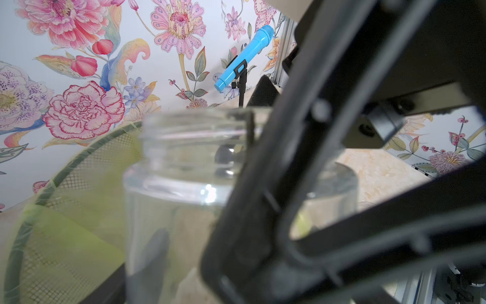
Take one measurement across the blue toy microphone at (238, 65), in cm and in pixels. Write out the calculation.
Actual size ≈ 23.6 cm
Opposite edges: (218, 91), (271, 27)
Size in pixels = √((271 − 218)² + (91 − 27)²) = 83 px
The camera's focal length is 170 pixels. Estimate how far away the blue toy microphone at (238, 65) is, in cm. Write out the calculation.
Distance = focal length × actual size ÷ size in pixels = 170 × 23.6 ÷ 83 = 48.3 cm
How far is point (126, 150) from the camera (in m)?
0.225
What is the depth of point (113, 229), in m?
0.222
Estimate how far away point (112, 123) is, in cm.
45.8
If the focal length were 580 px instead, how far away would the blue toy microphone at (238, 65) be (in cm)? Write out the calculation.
Distance = focal length × actual size ÷ size in pixels = 580 × 23.6 ÷ 83 = 164.9 cm
